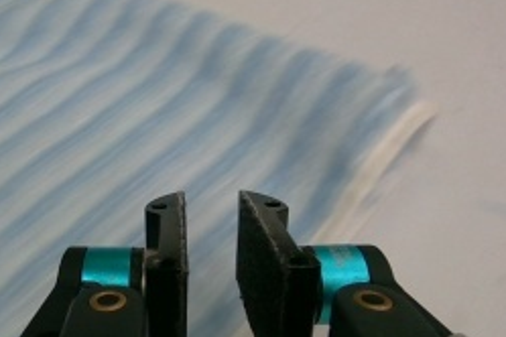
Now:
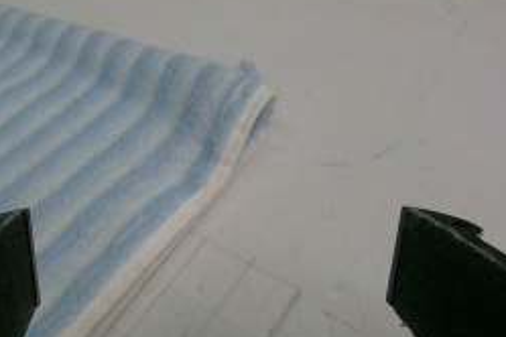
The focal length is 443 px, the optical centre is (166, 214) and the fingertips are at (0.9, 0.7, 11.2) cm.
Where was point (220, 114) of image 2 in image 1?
[360, 124]
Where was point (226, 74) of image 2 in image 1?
[373, 77]
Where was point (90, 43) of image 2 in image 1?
[194, 24]
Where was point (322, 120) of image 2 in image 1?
[486, 143]
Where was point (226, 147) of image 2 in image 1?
[366, 168]
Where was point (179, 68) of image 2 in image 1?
[310, 64]
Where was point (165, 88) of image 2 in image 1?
[286, 88]
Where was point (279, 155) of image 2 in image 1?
[428, 187]
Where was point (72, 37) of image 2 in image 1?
[172, 15]
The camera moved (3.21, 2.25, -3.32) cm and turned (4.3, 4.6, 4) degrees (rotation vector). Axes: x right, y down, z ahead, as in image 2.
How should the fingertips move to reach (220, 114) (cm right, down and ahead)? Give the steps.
In image 1: (360, 124)
Lens distortion: small
Without the rotation = (360, 124) rotated by (-4.3, -4.6, -4) degrees = (312, 149)
Parallax in x = 312 - 220 = 92 px
Pixels from centre = 312 - 166 = 146 px
Depth = (focal length × move right - pixels from centre × move ahead) / parallax = (443 × 3.21 - 146 × (-3.32)) / 92 = (1422.03 - (-484.72)) / 92 = 1906.75 / 92 = 20.7 cm
Right of the camera = (x - centre x) × depth / focal length = (220 - 166) × 20.7 / 443 = 2.5 cm
Down from the camera = (y - centre y) × depth / focal length = (114 - 214) × 20.7 / 443 = -4.7 cm
From the fingertips = (right, down, depth) - fingertips = (2.5, -4.7, 20.7) - (0.9, 0.7, 11.2) = (1.6, -5.4, 9.5) cm
Would closing now pinch that exact spot? no
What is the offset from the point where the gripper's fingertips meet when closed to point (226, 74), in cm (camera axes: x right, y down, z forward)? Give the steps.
In image 1: (373, 77)
Lens distortion: small
Without the rotation = (373, 77) rotated by (-4.3, -4.6, -4) degrees = (319, 104)
Parallax in x = 319 - 226 = 93 px
Pixels from centre = 319 - 166 = 153 px
Depth = (focal length × move right - pixels from centre × move ahead) / parallax = (443 × 3.21 - 153 × (-3.32)) / 93 = (1422.03 - (-507.96)) / 93 = 1929.99 / 93 = 20.8 cm
Right of the camera = (x - centre x) × depth / focal length = (226 - 166) × 20.8 / 443 = 2.8 cm
Down from the camera = (y - centre y) × depth / focal length = (74 - 214) × 20.8 / 443 = -6.6 cm
From the fingertips = (right, down, depth) - fingertips = (2.8, -6.6, 20.8) - (0.9, 0.7, 11.2) = (1.9, -7.3, 9.6) cm
Would closing now pinch that exact spot? no
